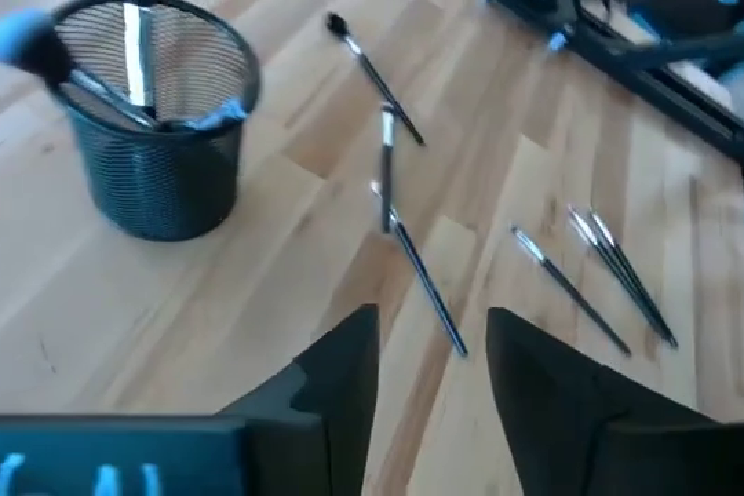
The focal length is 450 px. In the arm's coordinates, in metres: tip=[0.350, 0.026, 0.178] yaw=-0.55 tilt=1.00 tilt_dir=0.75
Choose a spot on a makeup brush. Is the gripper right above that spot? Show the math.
Makeup brush: at (22, 42)
Going straight down, the gripper lands at: (299, 452)
Error right in the picture ≈ -0.138 m
Error up in the picture ≈ 0.102 m
Picture right, in the arm's axes = (cos(yaw), sin(yaw)) = (cos(-0.55), sin(-0.55)) = (0.853, -0.523)
Picture up, in the arm's axes = (-sin(yaw), cos(yaw)) = (0.523, 0.853)
Move = error right · picture right + error up · picture up = -0.138 · (0.853, -0.523) + 0.102 · (0.523, 0.853) = (-0.064, 0.159) m
Goal = tip + move = (0.350, 0.026) + (-0.064, 0.159) = (0.286, 0.185) m
Distance to move = √((-0.064)² + 0.159²) = 0.171 m
Lined up (within 0.02 m)? 0.171 ≥ 0.02, so no
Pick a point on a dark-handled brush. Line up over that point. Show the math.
Dark-handled brush: at (335, 22)
Going straight down, the gripper lands at: (299, 452)
Error right in the picture ≈ -0.022 m (measured in the arm's xy plane; from this camera angle, the point appears right of the landing spot)
Error up in the picture ≈ 0.350 m
Picture right, in the arm's axes = (cos(yaw), sin(yaw)) = (cos(-0.55), sin(-0.55)) = (0.853, -0.523)
Picture up, in the arm's axes = (-sin(yaw), cos(yaw)) = (0.523, 0.853)
Move = error right · picture right + error up · picture up = -0.022 · (0.853, -0.523) + 0.350 · (0.523, 0.853) = (0.164, 0.310) m
Goal = tip + move = (0.350, 0.026) + (0.164, 0.310) = (0.514, 0.336) m
Distance to move = √(0.164² + 0.310²) = 0.351 m
Lined up before the move (within 0.02 m)? 0.351 ≥ 0.02, so no
